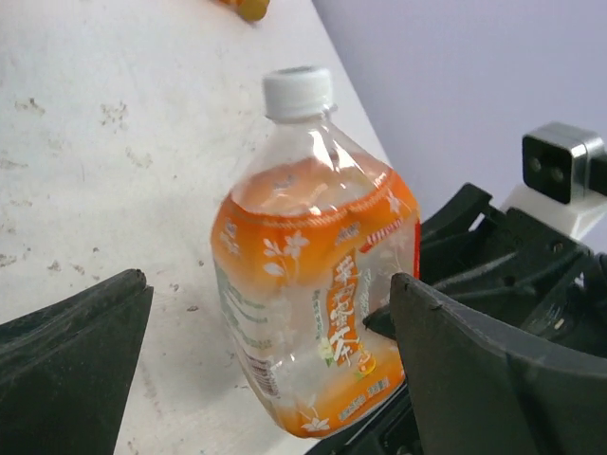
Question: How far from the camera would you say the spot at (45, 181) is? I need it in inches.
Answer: 11.7 inches from the camera.

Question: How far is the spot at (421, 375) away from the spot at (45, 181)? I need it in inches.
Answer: About 11.8 inches, straight-line.

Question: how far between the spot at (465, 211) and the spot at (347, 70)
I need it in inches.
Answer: The distance is about 25.2 inches.

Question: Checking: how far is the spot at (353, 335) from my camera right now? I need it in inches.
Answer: It's roughly 8.6 inches from the lens.

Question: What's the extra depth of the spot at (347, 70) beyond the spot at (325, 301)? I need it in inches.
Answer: That's about 25.7 inches.

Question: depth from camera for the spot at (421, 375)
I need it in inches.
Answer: Depth: 4.6 inches.

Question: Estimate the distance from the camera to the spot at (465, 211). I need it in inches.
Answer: Around 11.3 inches.

